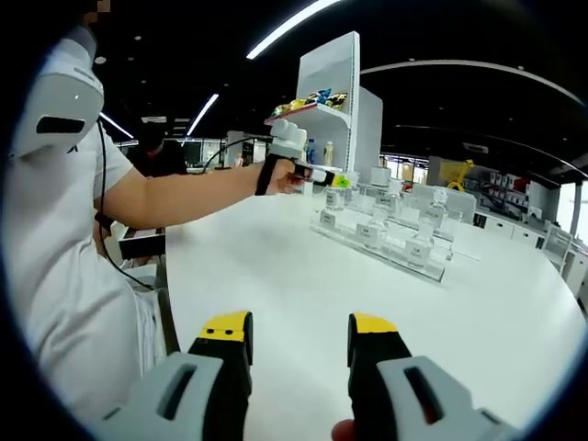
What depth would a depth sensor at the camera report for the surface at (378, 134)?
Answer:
around 3213 mm
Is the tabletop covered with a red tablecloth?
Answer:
No, the tabletop is bare and white.
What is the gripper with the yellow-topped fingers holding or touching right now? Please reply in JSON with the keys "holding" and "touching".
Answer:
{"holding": null, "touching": null}
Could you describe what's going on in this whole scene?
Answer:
A person in a white shirt sits at a white table in a large room with a dark ceiling and strip lights, reaching out with a device strapped to the wrist. On the table is a clear stand of labelled transparent containers, with a white shelf unit holding colourful packets behind it. The open fingers of a gripper show at the bottom of the view.
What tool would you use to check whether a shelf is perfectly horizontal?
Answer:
A spirit level
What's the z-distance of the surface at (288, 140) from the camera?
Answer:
around 358 mm
